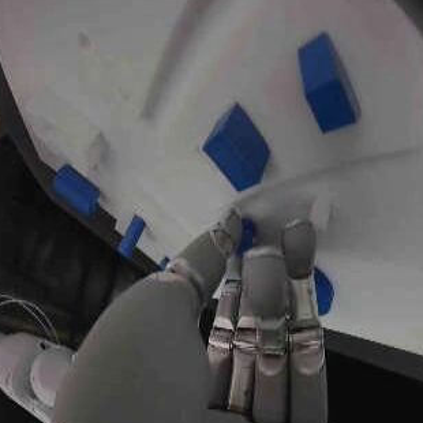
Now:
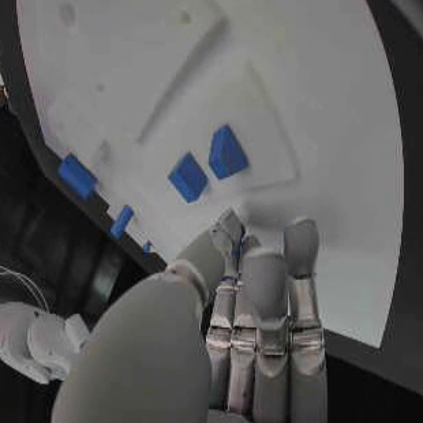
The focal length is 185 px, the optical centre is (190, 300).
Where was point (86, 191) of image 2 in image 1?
[88, 206]
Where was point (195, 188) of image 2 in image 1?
[248, 167]
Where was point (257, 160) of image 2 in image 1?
[360, 113]
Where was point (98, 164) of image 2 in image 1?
[96, 167]
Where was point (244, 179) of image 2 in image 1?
[332, 148]
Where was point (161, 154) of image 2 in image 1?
[180, 129]
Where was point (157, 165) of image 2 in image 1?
[174, 149]
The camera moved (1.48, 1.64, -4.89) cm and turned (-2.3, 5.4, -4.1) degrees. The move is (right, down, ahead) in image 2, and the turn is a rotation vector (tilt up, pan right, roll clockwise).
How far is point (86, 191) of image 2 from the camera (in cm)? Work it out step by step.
Same point in image 1: (88, 206)
Lens distortion: too large to triangulate
Depth by eye ≈ 23.0 cm
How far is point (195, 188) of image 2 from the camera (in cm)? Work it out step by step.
Same point in image 1: (248, 167)
Lens distortion: too large to triangulate
Depth by eye ≈ 10.7 cm
